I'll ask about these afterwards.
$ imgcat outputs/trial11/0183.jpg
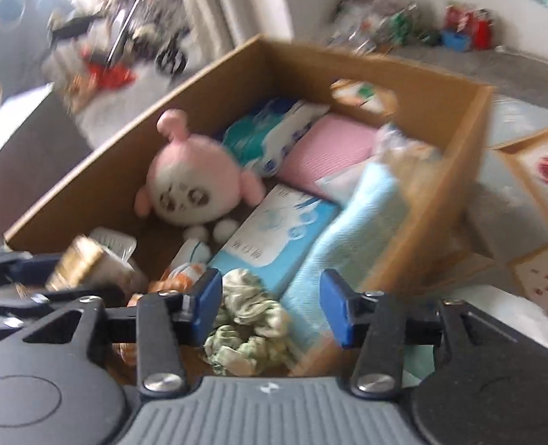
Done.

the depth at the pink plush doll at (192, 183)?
Looks like 31.8 centimetres.

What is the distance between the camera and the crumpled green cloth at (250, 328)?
Its depth is about 25.8 centimetres.

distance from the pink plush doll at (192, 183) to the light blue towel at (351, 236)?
Roughly 15.0 centimetres.

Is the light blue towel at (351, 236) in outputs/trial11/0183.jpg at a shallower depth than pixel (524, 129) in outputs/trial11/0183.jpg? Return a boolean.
true

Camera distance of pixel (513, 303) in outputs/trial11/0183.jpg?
It's roughly 18.8 centimetres from the lens.

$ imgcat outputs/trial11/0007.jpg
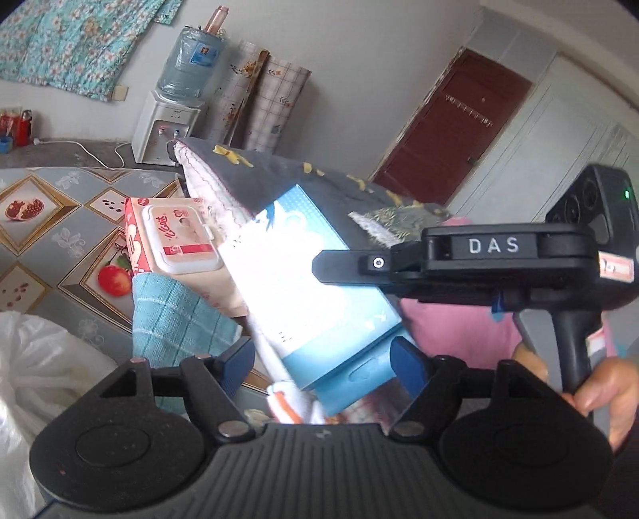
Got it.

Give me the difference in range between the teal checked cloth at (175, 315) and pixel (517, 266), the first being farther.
Depth difference is 15.3 centimetres.

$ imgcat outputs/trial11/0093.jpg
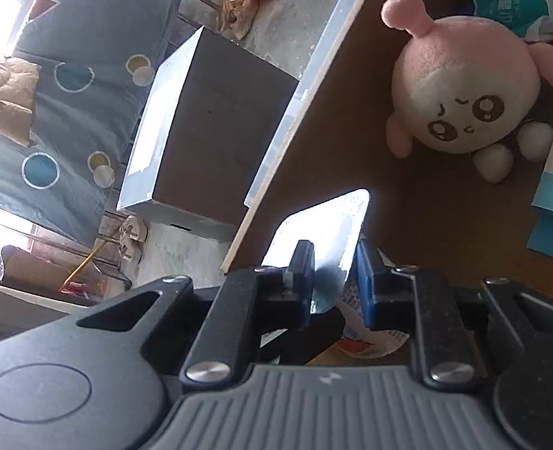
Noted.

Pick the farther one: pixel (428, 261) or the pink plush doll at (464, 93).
Pixel (428, 261) is further.

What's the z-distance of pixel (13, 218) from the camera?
That's 219.8 centimetres.

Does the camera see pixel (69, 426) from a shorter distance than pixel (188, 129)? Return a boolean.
true

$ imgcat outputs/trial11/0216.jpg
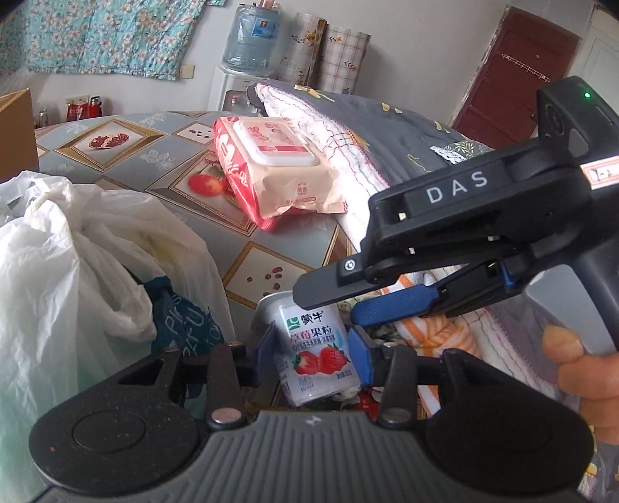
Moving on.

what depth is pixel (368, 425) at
Estimated at 5.7 centimetres.

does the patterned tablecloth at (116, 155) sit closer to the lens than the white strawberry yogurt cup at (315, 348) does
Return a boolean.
false

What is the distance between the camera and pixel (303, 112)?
37.2 centimetres.

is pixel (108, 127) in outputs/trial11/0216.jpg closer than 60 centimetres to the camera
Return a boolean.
true

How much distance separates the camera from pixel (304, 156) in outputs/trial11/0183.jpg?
Close to 37.5 centimetres.

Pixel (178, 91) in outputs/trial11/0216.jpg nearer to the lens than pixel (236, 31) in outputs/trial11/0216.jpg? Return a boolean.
false

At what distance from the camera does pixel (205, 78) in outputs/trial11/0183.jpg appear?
I'd say 36.5 centimetres.

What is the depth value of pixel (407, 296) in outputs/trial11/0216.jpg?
Roughly 18.5 centimetres from the viewpoint.

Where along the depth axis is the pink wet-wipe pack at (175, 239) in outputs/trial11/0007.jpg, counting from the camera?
30.7 centimetres, roughly.

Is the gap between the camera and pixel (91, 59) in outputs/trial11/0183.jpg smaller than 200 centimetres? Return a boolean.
true

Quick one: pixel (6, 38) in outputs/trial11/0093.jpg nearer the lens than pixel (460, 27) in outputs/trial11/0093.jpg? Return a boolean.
false

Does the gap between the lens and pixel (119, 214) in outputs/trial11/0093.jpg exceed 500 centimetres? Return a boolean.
false

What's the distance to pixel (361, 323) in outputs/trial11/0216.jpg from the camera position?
Estimated at 19.3 centimetres.

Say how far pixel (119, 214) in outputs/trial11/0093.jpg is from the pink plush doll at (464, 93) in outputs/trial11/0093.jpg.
I'd say 242.2 centimetres.

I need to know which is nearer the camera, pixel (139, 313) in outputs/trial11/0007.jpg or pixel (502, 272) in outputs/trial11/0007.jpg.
Pixel (502, 272) in outputs/trial11/0007.jpg.

